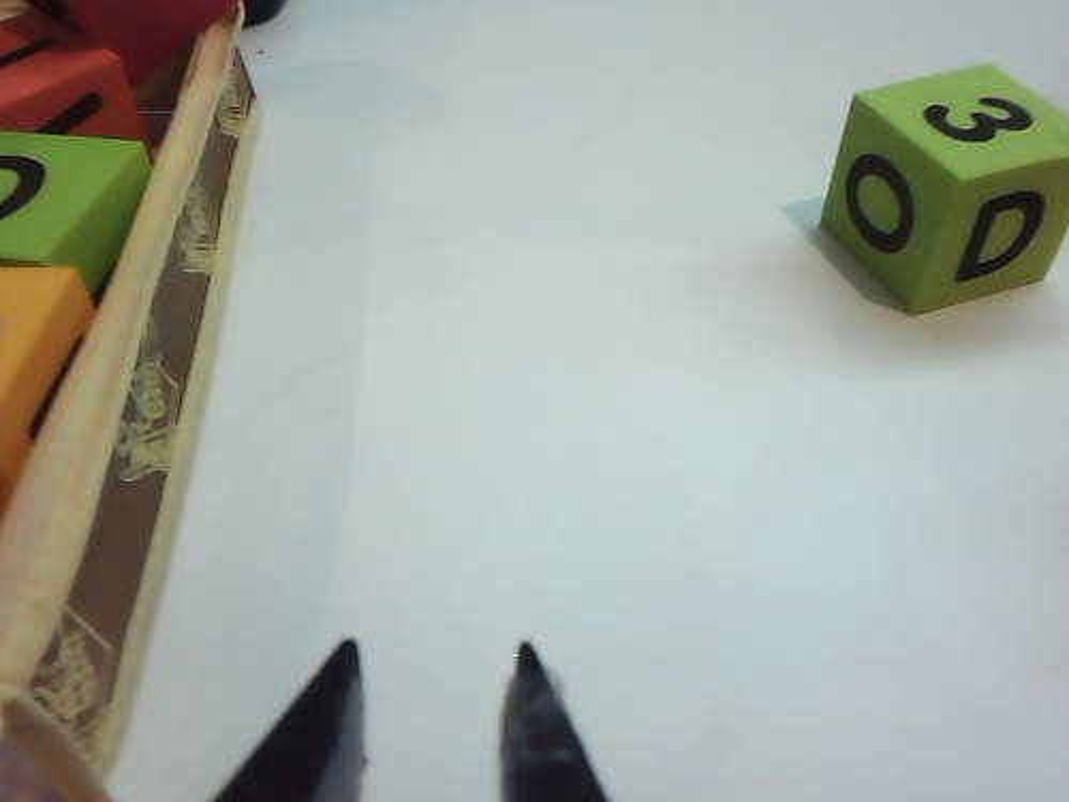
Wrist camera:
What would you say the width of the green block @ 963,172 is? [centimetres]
about 7.1 centimetres
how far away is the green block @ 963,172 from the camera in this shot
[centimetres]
about 25.8 centimetres
